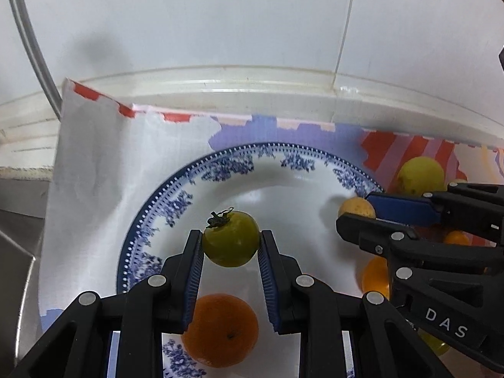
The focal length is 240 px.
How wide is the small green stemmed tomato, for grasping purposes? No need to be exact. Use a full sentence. Side to side, the width of the small green stemmed tomato is about 0.03 m.
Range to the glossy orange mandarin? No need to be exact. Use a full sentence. Judging by eye, the glossy orange mandarin is 0.09 m from the camera.
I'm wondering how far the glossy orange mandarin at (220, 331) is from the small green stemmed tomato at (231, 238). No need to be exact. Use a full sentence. The 3D distance between the small green stemmed tomato and the glossy orange mandarin comes to 0.05 m.
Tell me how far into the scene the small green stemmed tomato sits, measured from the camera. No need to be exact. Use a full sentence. The depth of the small green stemmed tomato is 0.10 m.
